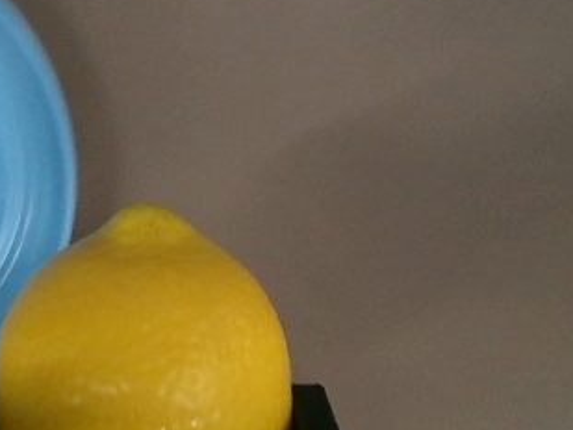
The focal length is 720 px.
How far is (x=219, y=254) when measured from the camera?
0.157 metres

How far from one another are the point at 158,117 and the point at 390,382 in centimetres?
15.1

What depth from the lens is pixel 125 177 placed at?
0.923 ft

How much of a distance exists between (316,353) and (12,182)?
0.473 ft

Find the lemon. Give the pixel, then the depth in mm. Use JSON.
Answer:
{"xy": [140, 406], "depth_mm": 129}

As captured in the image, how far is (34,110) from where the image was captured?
0.828 feet

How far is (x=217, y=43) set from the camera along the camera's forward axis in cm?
27.7

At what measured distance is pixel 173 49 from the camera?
0.274m

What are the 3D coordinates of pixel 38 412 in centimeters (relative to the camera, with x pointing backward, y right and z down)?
(-13.1, -4.6, 3.7)

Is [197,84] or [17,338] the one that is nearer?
[17,338]

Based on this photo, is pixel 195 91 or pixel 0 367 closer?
pixel 0 367

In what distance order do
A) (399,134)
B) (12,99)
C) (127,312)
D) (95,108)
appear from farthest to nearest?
(399,134), (95,108), (12,99), (127,312)

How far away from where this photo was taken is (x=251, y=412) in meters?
0.138

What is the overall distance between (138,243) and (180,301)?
0.018m

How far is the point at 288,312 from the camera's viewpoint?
30.6 cm

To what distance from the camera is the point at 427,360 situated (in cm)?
32.2

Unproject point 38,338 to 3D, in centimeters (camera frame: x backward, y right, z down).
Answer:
(-13.6, -4.8, 2.4)
